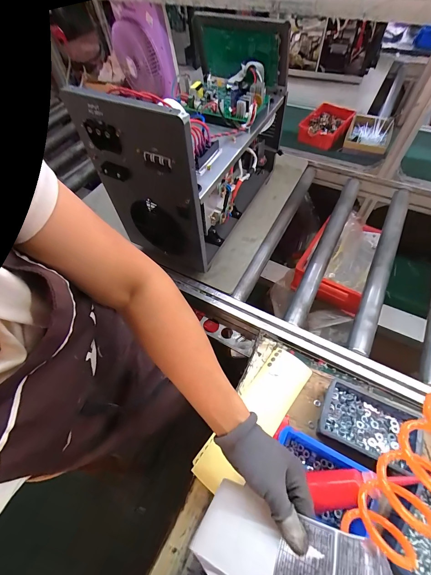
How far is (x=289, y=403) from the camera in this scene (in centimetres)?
48.0

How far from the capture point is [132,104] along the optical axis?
1.187ft

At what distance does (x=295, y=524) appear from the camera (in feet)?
0.857

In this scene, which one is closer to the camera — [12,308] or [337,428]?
[12,308]

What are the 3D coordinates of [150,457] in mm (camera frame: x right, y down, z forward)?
(-274, 713, 1092)

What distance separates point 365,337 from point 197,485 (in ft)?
1.466

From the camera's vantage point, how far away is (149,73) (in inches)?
41.72

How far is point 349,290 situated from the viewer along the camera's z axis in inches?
30.09

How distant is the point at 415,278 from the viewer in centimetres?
138.6

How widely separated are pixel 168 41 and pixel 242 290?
3.273ft

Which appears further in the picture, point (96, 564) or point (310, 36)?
point (310, 36)

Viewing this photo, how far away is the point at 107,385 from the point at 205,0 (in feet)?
3.436

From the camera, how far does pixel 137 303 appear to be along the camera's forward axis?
0.305m

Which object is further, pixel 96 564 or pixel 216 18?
pixel 96 564

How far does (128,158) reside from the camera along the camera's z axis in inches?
17.81

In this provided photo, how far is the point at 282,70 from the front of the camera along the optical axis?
678 mm

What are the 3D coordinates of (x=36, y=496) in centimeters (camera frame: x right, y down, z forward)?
(-73.7, 86.3, 107.4)

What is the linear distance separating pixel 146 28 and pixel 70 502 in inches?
74.38

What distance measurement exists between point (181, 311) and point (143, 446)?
1007 mm

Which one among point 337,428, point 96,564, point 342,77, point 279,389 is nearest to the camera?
point 337,428

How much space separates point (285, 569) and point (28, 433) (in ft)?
0.901

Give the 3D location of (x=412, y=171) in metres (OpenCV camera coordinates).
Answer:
(0.661, -0.388, 0.876)

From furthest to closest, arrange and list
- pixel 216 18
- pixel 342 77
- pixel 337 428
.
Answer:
pixel 342 77 > pixel 216 18 > pixel 337 428
